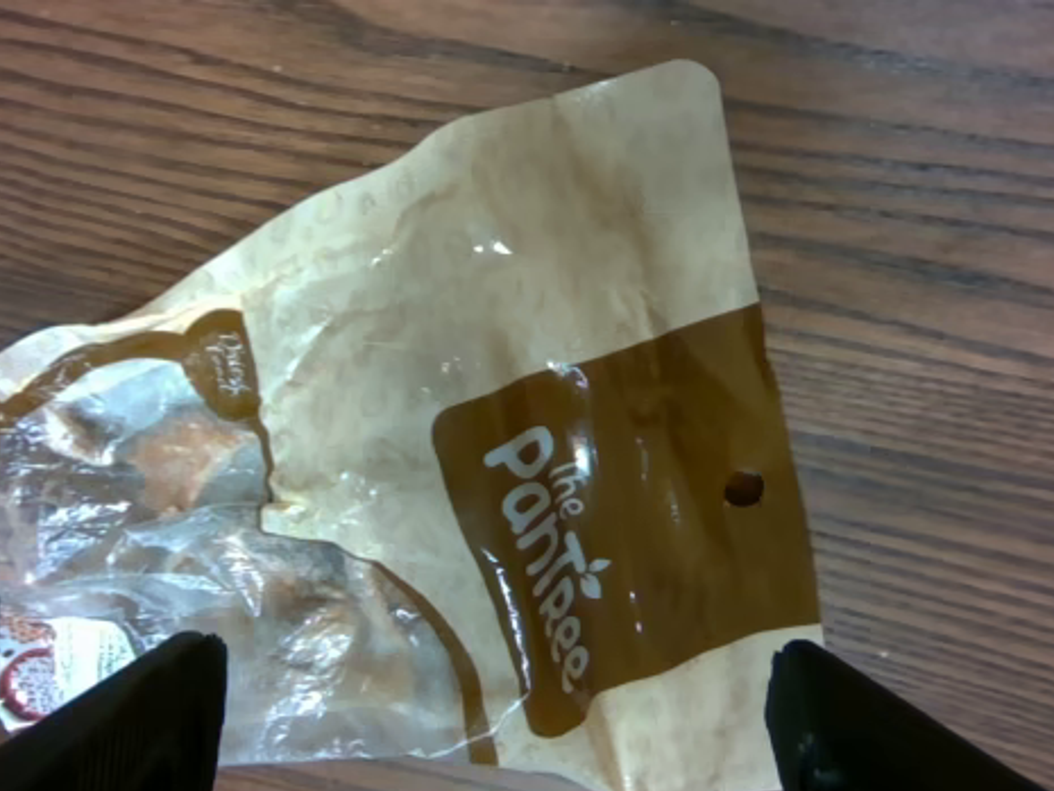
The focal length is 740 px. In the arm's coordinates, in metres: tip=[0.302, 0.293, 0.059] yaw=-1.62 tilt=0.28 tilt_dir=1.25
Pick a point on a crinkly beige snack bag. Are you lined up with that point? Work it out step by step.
Crinkly beige snack bag: at (404, 463)
Where the gripper would land: (561, 525)
Gap right in the image: about -0.027 m
Gap up in the image: about 0.011 m
Image right, in the arm's axes = (cos(yaw), sin(yaw)) = (cos(-1.62), sin(-1.62)) = (-0.049, -0.999)
Image up, in the arm's axes = (-sin(yaw), cos(yaw)) = (0.999, -0.049)
Move = gap right * image right + gap up * image up = -0.027 * (-0.049, -0.999) + 0.011 * (0.999, -0.049) = (0.012, 0.026) m
Target = tip + move = (0.302, 0.293) + (0.012, 0.026) = (0.314, 0.319) m
Length of the move = sqrt(0.012^2 + 0.026^2) = 0.029 m
Lined up (within 0.02 m)? 0.029 >= 0.02, so no
